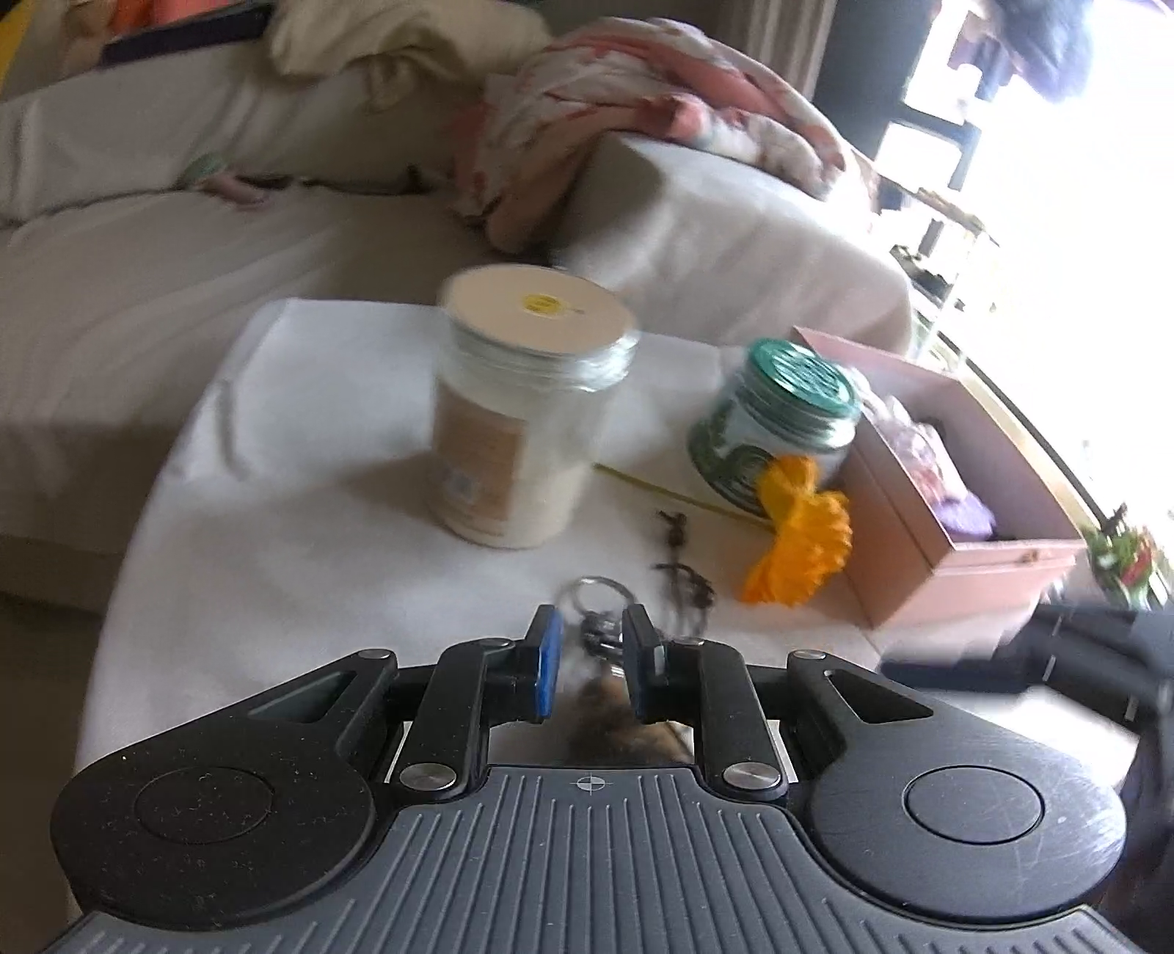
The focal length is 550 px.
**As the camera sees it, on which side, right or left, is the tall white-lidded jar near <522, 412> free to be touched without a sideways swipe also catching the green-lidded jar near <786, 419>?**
Left.

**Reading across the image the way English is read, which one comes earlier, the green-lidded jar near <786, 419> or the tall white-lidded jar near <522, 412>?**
The tall white-lidded jar.

